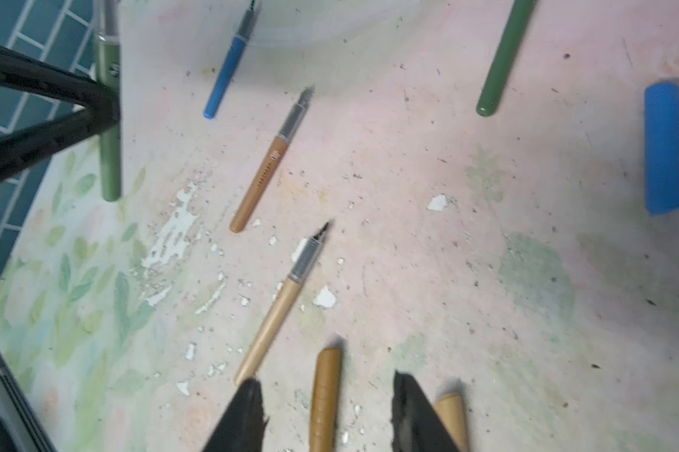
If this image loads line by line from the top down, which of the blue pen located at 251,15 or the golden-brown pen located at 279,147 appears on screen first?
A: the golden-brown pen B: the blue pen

B

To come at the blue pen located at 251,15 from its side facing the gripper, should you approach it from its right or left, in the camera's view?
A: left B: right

B

